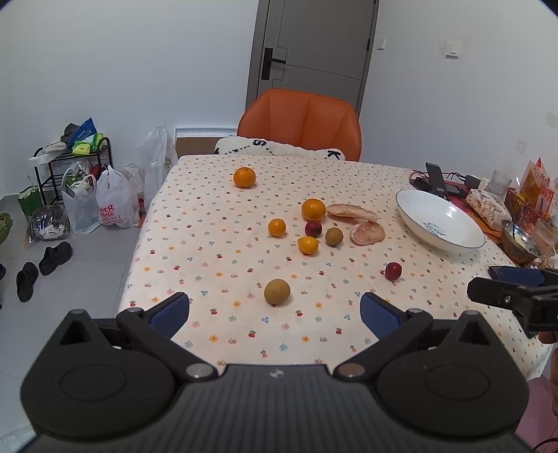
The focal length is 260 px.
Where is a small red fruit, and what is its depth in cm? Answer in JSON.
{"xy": [394, 269], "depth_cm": 31.4}
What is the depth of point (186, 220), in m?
0.377
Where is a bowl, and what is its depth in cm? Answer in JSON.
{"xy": [438, 222], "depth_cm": 47.1}
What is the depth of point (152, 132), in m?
1.390
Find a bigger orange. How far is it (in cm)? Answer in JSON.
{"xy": [244, 176], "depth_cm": 47.1}
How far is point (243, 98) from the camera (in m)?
1.622
